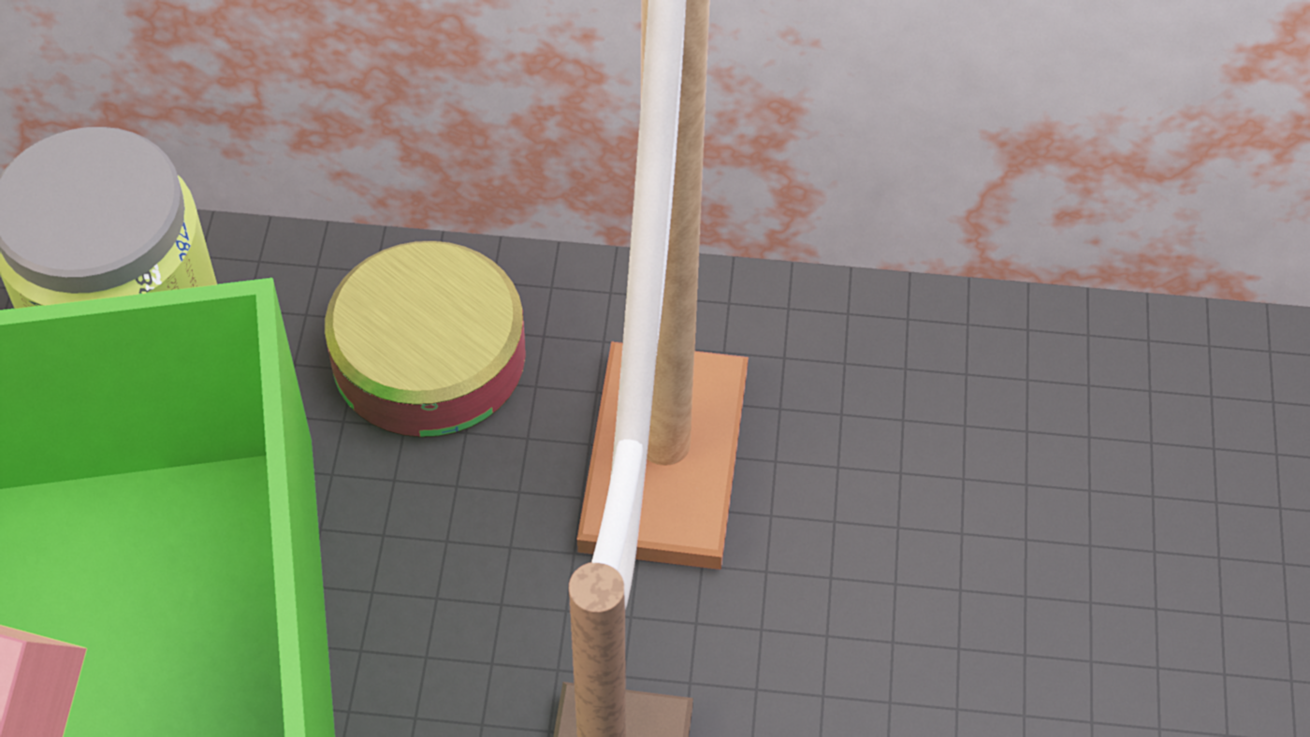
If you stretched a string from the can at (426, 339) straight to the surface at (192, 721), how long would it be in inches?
7.3 inches
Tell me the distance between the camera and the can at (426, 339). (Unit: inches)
36.1 inches
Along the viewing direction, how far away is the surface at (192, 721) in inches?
33.6 inches
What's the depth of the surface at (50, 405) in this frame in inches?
34.1 inches
